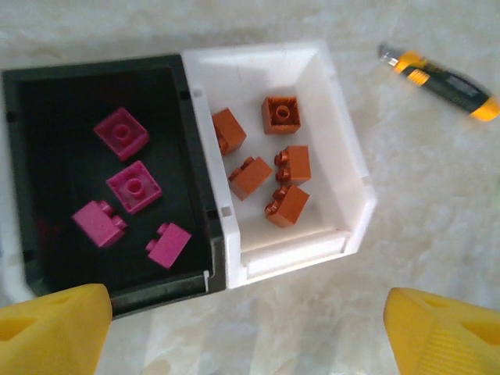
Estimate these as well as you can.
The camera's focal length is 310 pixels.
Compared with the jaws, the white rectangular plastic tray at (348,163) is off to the right.
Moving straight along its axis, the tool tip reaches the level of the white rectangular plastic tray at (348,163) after 0.161 metres.
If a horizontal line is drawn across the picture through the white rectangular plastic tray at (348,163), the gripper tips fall below it.
